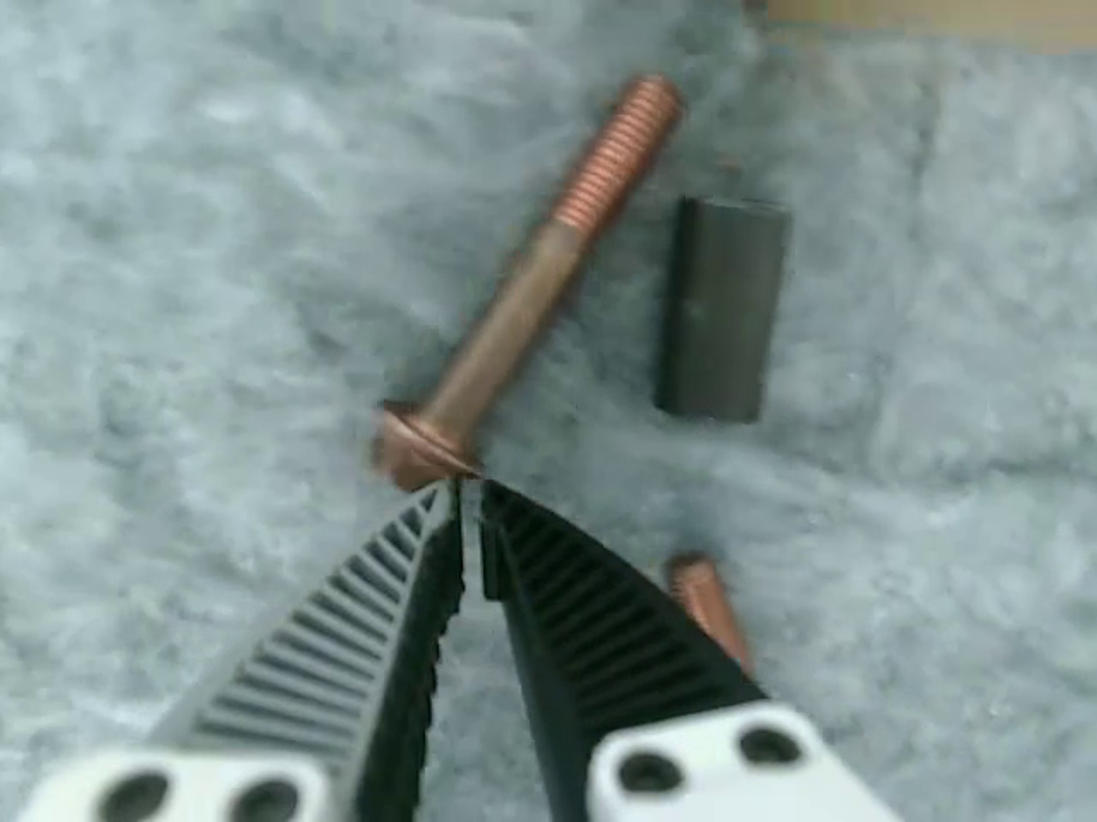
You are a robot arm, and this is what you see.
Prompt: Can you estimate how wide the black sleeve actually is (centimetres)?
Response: 2 cm.

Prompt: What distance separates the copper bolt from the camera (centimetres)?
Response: 13 cm.

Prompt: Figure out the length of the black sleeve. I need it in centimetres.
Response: 4 cm.

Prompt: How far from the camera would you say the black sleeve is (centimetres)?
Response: 13 cm.

